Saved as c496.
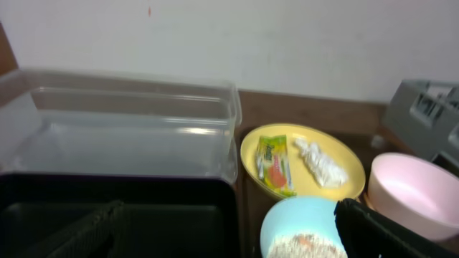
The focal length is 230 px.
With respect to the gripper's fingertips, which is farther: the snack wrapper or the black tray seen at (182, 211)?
the snack wrapper
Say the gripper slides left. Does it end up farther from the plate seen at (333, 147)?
yep
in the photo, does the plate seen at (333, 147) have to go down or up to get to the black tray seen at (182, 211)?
down
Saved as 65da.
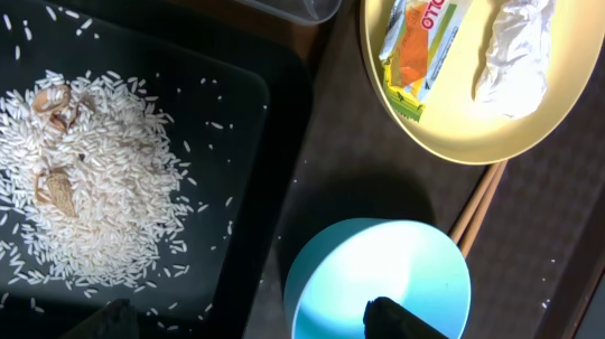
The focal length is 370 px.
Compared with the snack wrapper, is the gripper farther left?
yep
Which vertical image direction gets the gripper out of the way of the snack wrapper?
down
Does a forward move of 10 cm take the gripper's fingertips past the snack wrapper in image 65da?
nope
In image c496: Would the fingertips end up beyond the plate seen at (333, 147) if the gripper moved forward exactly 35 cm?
yep
